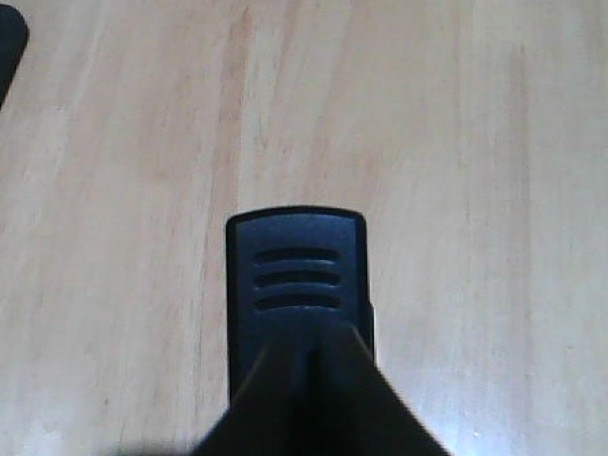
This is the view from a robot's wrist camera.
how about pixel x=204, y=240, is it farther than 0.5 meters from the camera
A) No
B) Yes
A
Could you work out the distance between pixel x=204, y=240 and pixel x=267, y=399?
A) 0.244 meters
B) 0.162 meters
B
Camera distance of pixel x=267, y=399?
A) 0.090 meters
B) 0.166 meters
A
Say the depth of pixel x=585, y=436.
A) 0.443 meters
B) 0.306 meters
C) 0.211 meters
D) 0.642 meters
C
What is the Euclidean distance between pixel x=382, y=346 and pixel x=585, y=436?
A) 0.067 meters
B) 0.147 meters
A
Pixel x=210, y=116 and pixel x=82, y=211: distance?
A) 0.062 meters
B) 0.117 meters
A
